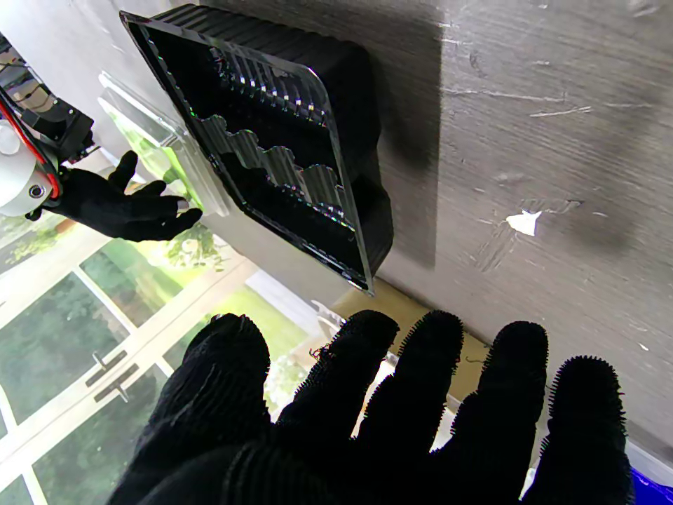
**Would you say the surface at (404, 128) or the surface at (663, 186) is farther from the camera?**
surface at (404, 128)

**How far back from the lens is the surface at (21, 402)? Report lengths in meters. Number only.**
0.57

**distance from camera to the surface at (129, 303)? Report lengths in meters. Number only.**
0.66

**Camera-to-surface at (500, 184) range? Report lengths in meters. Number only.**
0.16

**distance from camera to the surface at (169, 231)? Report lengths in meters. Number only.**
0.44

**Need depth of the surface at (38, 386) from the camera. Report lengths in meters. Number only.**
0.59

**Distance between the surface at (663, 186) and the surface at (169, 231) please
Report lengths in meters. Number only.**
0.44

**Please compute the straight-line distance between the surface at (129, 303) and the surface at (500, 184). Report lengths in meters. Number only.**
0.66

